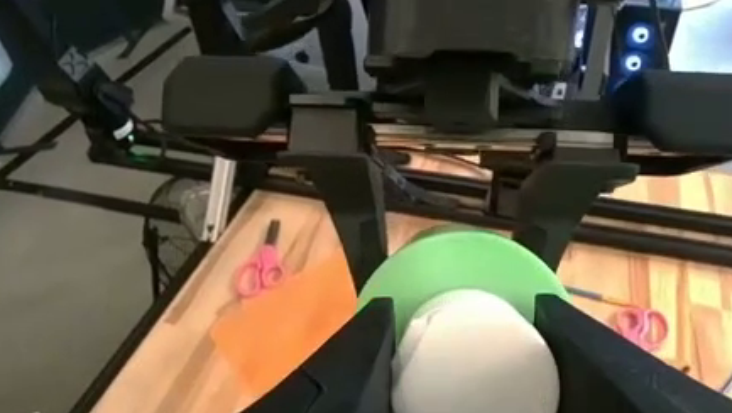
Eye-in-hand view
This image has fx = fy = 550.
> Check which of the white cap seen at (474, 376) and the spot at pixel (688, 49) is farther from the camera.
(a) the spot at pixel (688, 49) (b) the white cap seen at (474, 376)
a
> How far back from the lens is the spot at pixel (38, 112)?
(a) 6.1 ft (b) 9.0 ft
b
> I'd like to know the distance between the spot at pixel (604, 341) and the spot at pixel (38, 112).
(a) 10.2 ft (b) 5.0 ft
a
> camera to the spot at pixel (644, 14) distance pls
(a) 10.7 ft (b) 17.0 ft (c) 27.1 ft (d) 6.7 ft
d
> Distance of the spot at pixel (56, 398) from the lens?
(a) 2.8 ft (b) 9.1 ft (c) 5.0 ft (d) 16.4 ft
c
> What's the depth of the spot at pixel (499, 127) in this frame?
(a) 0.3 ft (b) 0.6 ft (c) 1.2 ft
b
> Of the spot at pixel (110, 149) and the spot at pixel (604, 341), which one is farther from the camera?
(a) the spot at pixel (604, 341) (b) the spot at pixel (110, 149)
b
